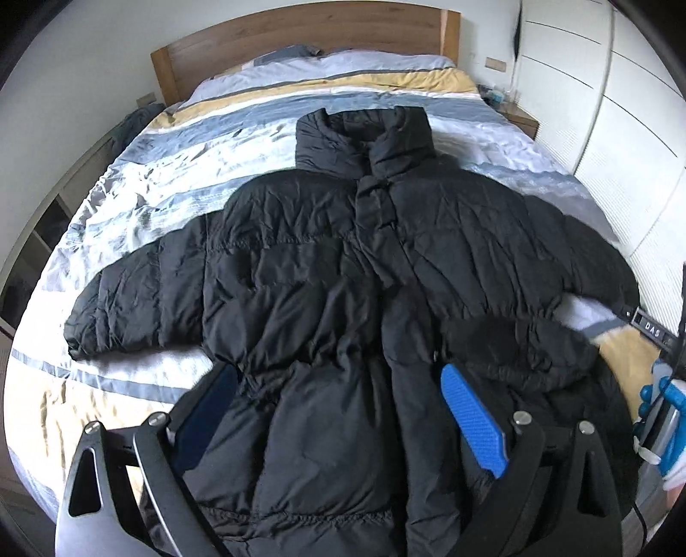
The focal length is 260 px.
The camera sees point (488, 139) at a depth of 58.5 cm.
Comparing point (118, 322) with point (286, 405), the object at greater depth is point (118, 322).
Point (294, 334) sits 23.6 cm from the camera.
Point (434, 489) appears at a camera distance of 14.4 cm.
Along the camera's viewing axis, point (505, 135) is 60.6 cm out.
